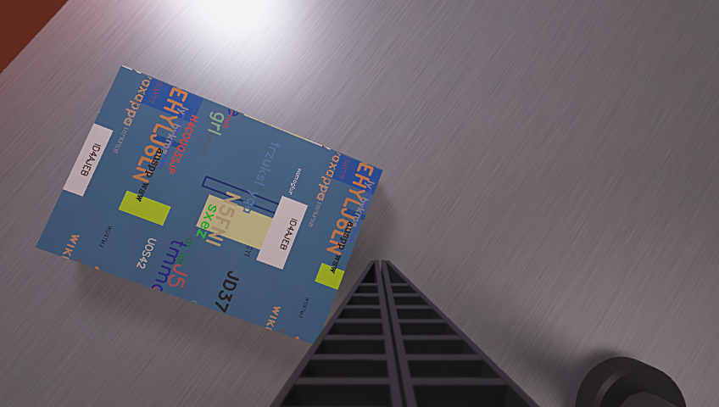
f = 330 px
the spot at pixel x=504, y=156 behind the book at x=212, y=207 (depth):
0.061 meters
the spot at pixel x=682, y=51 to the book at x=212, y=207 dist:
0.451 meters
the spot at pixel x=438, y=233 z distance from camera:
0.282 meters
the spot at pixel x=704, y=323 z-depth:
0.304 meters
measured depth of the spot at pixel x=416, y=72:
0.287 meters
